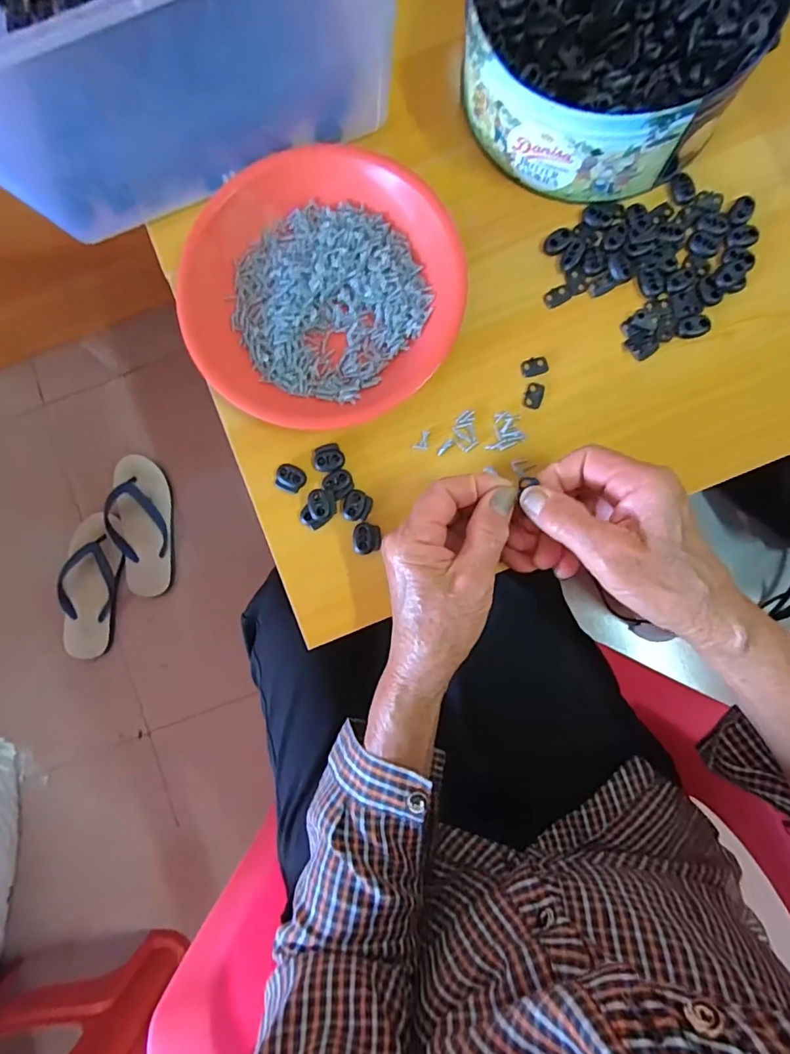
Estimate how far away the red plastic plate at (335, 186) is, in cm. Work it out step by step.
Endpoints: (175, 287), (467, 287)
Actual size ≈ 20.8 cm
Size in pixels = 467 − 175 = 292 px
Focal length ≈ 520 px
Distance = focal length × actual size ÷ size in pixels = 520 × 20.8 ÷ 292 = 37.0 cm
